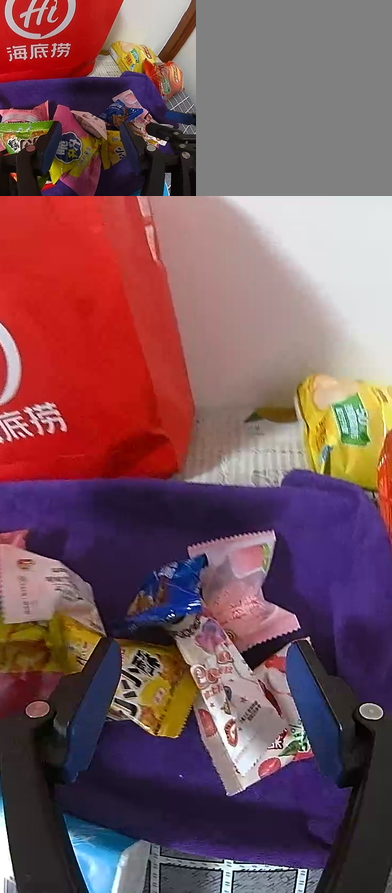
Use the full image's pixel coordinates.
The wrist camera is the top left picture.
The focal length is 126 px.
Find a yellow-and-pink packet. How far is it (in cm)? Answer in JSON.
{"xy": [73, 148], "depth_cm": 12.4}
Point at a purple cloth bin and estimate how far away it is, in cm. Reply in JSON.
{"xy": [56, 91], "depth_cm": 21.5}
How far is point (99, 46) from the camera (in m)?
0.21
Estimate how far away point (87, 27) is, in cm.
16.2
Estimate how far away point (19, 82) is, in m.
0.18
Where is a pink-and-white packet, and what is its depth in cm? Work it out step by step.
Location: (91, 121)
Edge pixels: (71, 113), (106, 132)
Size in pixels = √((106 - 71)² + (132 - 113)²) = 40 px
Physical size ≈ 5.2 cm
Depth = focal length × physical size / size in pixels = 126 × 5.2 / 40 = 16.4 cm
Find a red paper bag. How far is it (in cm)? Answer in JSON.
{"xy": [40, 17], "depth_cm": 12.2}
